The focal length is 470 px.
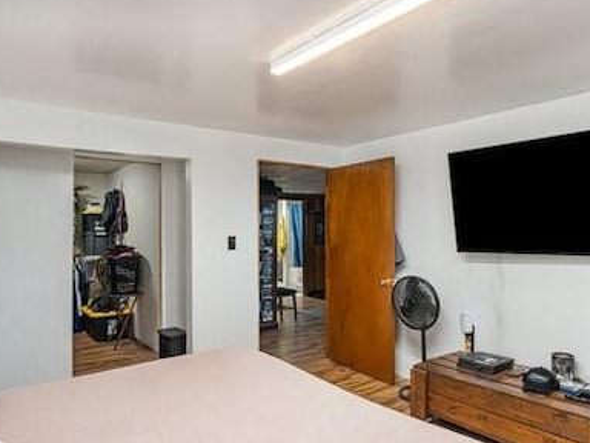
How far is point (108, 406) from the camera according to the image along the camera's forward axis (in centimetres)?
186

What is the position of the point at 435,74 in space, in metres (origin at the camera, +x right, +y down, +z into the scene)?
(0.83, -0.86, 2.76)

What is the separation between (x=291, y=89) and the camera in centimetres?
300

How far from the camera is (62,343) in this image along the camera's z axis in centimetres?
408

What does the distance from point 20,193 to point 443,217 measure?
3605 millimetres

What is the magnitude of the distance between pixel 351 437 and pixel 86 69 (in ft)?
7.74

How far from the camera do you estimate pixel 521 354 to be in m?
3.49

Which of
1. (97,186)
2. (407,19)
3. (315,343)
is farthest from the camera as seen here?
(97,186)

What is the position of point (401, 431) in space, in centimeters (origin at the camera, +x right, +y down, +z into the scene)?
(37, 73, 160)

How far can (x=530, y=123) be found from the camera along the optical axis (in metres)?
3.45

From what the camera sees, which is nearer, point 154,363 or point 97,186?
point 154,363

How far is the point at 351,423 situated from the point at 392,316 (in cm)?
262

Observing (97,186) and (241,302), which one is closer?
(241,302)

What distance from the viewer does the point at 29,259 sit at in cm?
396

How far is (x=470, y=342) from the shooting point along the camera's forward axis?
141 inches

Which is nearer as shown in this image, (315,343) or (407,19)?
(407,19)

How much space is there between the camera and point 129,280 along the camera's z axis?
548 centimetres

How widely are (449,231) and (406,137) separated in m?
0.99

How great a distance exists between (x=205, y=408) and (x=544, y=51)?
7.83 feet

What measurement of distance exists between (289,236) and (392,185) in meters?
5.45

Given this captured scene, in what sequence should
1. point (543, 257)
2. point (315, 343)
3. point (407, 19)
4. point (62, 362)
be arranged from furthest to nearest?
point (315, 343)
point (62, 362)
point (543, 257)
point (407, 19)

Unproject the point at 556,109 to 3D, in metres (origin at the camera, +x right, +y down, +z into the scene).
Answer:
(1.85, -0.78, 3.30)

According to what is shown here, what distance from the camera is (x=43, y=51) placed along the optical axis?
2.38 meters
